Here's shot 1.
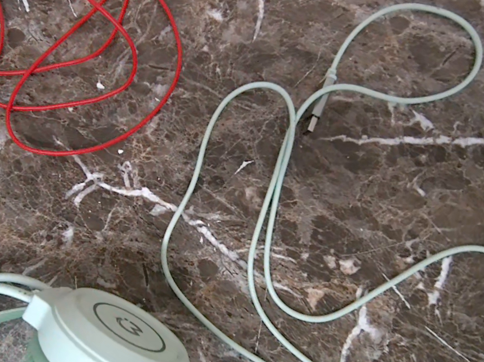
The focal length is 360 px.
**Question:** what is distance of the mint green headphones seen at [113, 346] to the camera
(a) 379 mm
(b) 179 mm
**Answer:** b

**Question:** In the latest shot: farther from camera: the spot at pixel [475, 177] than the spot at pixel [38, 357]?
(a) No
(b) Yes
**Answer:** b

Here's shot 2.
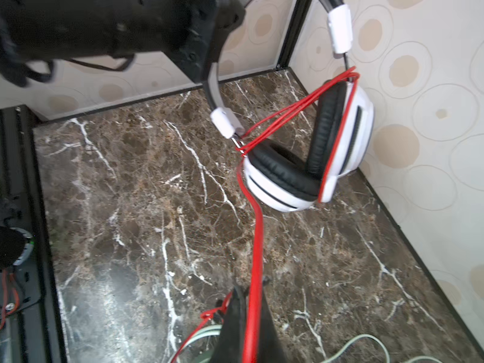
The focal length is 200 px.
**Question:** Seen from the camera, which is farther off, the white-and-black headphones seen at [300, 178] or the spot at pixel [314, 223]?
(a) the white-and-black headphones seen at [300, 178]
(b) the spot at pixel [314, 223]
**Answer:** b

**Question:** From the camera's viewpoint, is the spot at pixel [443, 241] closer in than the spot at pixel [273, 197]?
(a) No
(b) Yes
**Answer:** a

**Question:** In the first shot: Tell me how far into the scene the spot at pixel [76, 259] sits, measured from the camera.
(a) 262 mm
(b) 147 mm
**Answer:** a

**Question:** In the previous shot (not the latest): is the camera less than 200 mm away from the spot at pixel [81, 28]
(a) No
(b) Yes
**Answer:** a

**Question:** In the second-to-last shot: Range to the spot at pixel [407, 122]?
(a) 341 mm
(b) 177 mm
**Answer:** a

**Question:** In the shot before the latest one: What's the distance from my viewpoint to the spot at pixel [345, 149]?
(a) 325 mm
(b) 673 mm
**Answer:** a

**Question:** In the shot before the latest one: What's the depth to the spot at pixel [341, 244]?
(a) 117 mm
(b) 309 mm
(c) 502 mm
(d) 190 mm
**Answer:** b

